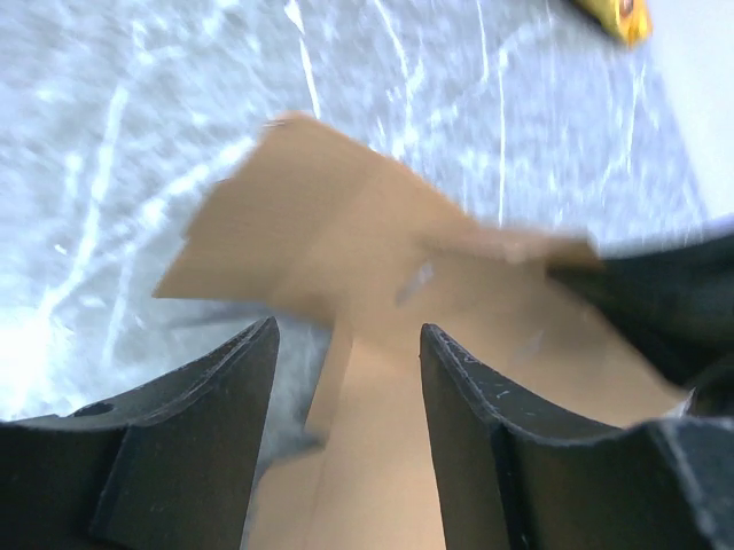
Can you measure the surface at [391, 313] to the surface at [106, 339]? Answer: ~152 millimeters.
The surface at [391, 313] vs the surface at [106, 339]: is the first one nearer the camera? Write 1 for yes and 0 for no. Answer: 0
How far is the surface at [673, 284] from me, looking through this camera? Answer: ~157 millimeters.
I'd like the distance from the camera to the surface at [150, 107]. Answer: ~254 millimeters.
Work out which of the surface at [680, 268] and the surface at [513, 56] is closer to the camera. Answer: The surface at [680, 268].
